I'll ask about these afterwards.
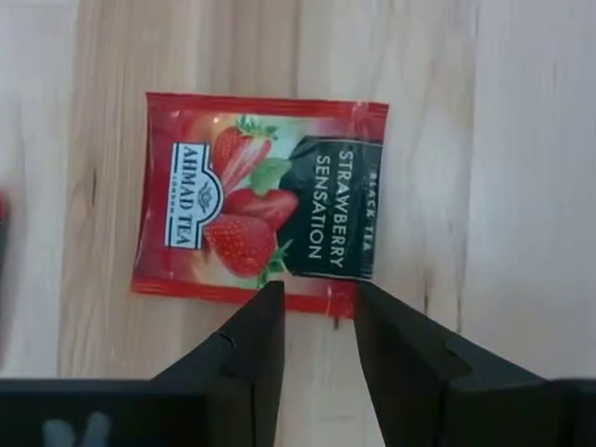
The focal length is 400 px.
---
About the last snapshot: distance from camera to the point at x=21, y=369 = 13 cm
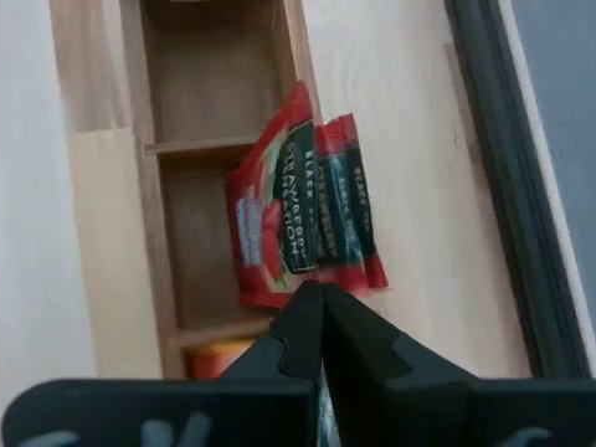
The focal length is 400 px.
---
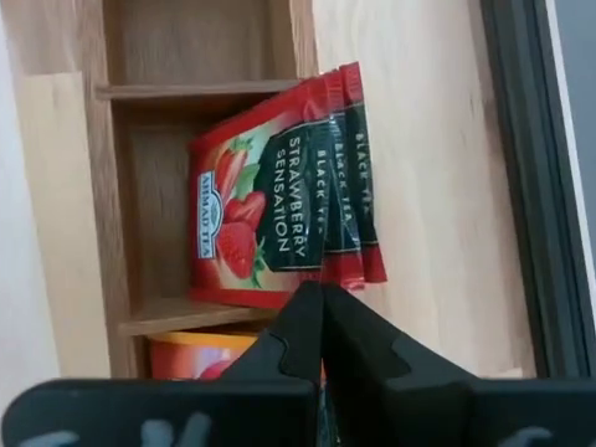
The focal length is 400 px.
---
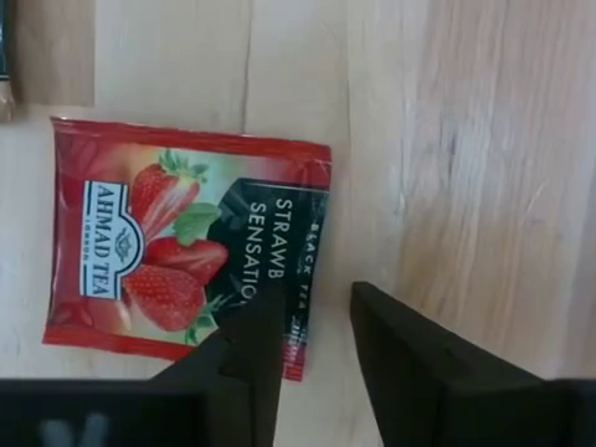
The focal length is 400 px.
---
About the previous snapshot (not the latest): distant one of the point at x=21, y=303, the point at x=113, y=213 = The point at x=21, y=303
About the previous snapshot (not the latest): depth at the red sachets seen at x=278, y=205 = 13 cm
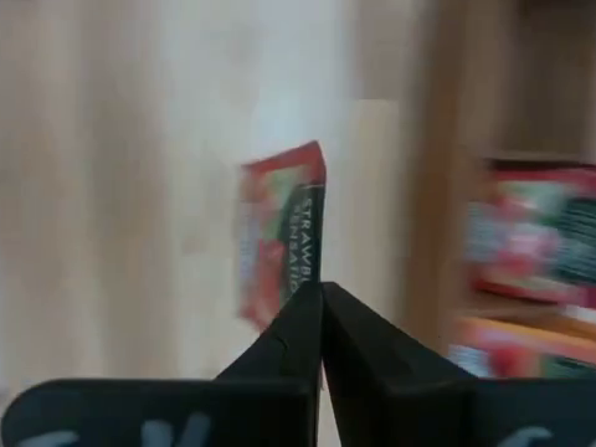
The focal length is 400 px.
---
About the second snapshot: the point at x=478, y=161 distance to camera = 24 cm
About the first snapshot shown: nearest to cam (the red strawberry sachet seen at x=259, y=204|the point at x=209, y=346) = The point at x=209, y=346
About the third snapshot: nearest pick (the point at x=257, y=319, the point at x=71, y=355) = The point at x=257, y=319
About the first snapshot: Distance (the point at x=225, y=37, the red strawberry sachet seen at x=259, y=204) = 6 cm
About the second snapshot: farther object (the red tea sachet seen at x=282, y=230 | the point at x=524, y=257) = The point at x=524, y=257
